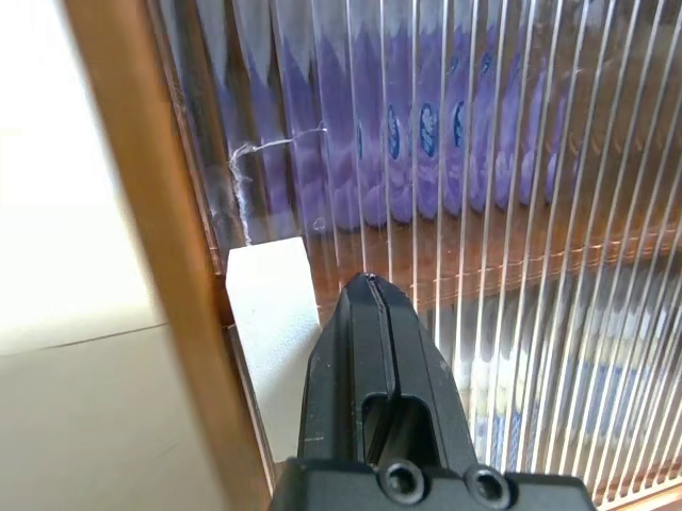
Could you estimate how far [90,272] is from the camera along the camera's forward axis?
12.4cm

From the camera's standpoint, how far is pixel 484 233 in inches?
5.14

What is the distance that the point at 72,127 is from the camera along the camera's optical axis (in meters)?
0.11

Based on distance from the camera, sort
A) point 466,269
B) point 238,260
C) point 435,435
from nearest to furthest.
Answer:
point 435,435 < point 238,260 < point 466,269

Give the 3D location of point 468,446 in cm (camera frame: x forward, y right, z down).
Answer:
(6.4, 2.0, 2.9)

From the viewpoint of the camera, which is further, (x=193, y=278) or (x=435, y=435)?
(x=193, y=278)

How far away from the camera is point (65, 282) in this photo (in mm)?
127

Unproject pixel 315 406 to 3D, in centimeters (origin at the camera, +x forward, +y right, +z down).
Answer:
(6.7, -0.4, 2.4)

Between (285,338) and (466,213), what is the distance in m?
0.07

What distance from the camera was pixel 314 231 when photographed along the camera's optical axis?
0.12 m

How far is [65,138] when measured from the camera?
0.11 meters

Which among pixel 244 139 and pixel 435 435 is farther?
pixel 244 139

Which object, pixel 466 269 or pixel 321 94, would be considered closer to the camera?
pixel 321 94

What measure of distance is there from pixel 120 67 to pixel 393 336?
8.5 centimetres

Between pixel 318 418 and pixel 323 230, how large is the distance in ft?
0.20

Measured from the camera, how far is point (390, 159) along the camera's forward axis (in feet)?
0.37

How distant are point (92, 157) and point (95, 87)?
0.02m

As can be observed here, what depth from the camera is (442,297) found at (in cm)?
13.3

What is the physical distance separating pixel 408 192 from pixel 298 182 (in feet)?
0.10

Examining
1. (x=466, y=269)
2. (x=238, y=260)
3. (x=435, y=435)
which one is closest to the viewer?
(x=435, y=435)

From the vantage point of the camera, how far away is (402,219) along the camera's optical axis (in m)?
0.12

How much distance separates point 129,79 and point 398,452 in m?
0.10

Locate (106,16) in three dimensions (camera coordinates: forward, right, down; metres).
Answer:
(0.092, -0.052, -0.054)
